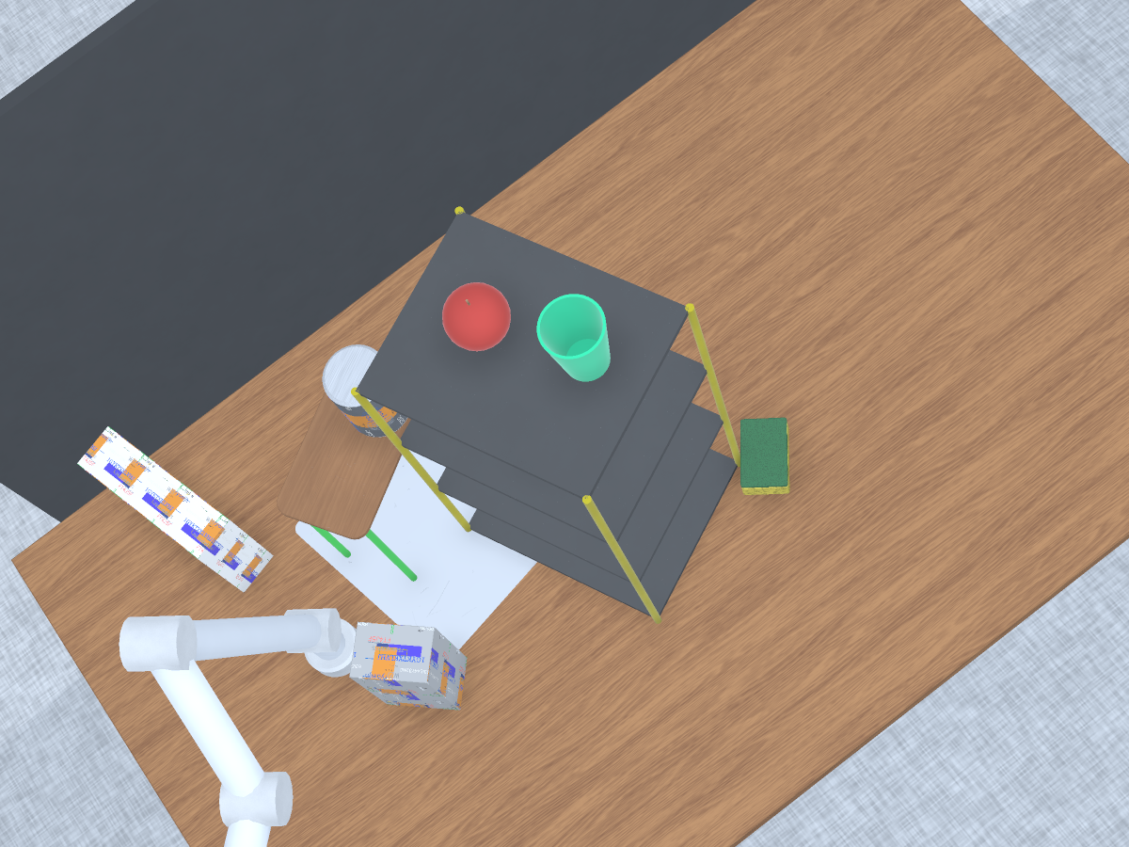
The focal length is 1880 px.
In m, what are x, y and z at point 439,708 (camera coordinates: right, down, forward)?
(-0.152, 0.346, 2.289)

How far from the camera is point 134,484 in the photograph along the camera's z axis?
229.0 centimetres

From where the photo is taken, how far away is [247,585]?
239.0 cm

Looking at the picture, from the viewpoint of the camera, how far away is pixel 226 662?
7.760ft

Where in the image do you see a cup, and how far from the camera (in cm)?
[576,336], 186.7 cm

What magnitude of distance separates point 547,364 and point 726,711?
0.57 m

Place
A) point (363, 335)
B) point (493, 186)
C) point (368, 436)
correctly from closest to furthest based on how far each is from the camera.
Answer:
point (368, 436) < point (363, 335) < point (493, 186)

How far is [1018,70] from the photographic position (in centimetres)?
243.5

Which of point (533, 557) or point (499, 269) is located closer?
point (499, 269)

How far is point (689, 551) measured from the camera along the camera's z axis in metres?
2.29

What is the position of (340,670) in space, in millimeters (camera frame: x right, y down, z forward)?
(-275, 302, 2303)

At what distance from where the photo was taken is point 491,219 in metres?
2.50

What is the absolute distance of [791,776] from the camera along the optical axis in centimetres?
218.7

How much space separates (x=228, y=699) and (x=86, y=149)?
0.71 metres

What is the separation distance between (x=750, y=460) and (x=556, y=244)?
0.41 m

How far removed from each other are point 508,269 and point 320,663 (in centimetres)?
63.9

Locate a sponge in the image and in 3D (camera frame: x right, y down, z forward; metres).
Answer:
(764, 455), at (0.243, 0.039, 2.287)

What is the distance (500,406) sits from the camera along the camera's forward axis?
187.3cm

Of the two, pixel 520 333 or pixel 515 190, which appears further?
pixel 515 190
